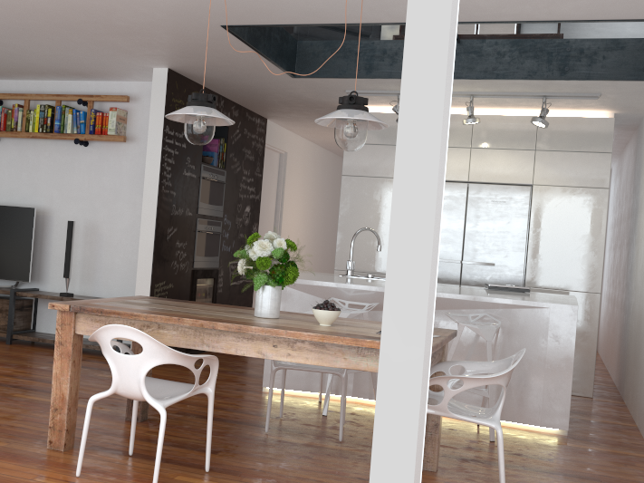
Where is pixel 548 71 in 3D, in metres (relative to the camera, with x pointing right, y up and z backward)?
(1.69, 1.27, -6.11)

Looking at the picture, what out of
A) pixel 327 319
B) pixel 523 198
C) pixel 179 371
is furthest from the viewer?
pixel 523 198

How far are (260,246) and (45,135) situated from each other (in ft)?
13.7

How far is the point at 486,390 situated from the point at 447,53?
388 cm

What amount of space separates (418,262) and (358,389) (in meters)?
4.38

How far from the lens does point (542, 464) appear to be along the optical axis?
15.1ft

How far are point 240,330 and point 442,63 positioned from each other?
2.29 m

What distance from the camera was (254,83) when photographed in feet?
23.2

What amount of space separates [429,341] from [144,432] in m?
3.20

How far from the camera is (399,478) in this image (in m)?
1.57

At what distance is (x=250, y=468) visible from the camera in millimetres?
3946

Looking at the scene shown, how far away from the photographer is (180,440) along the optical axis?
435 centimetres

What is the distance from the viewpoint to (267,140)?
29.8 ft

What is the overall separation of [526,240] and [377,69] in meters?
2.13

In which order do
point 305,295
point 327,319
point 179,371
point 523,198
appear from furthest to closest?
1. point 523,198
2. point 179,371
3. point 305,295
4. point 327,319

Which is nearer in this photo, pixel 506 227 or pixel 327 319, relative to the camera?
pixel 327 319

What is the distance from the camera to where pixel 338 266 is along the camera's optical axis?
25.5 ft

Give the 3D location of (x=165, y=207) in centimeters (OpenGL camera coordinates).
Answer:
(-133, 29, -677)

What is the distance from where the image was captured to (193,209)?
288 inches

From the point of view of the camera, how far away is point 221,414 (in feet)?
16.7

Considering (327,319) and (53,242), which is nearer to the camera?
(327,319)

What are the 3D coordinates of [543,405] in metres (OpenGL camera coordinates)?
(1.46, -1.08, -5.38)

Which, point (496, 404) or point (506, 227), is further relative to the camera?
point (506, 227)
